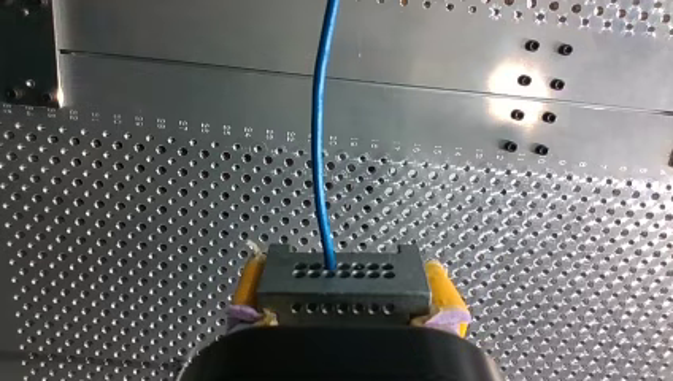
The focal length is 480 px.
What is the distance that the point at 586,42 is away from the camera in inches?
16.67

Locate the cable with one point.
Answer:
(319, 143)

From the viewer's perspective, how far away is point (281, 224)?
1.559 feet

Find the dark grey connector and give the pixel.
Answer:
[343,292]

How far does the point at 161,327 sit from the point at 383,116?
320 mm

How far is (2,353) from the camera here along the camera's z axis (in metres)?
0.518

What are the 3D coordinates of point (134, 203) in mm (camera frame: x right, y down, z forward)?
(-199, 0, 467)

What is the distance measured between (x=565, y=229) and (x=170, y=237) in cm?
39.5

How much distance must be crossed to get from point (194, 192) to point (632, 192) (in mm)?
426

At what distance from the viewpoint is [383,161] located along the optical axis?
45.9 centimetres

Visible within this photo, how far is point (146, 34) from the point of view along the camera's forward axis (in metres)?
0.419

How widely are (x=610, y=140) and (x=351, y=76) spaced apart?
250 millimetres

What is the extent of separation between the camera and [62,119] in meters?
0.441

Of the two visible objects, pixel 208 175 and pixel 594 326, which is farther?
pixel 594 326

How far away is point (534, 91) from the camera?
43.6 cm

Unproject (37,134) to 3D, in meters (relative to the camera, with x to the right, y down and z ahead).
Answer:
(-0.279, -0.065, 0.445)

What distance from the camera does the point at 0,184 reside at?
18.08 inches

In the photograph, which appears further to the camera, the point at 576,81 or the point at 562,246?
the point at 562,246
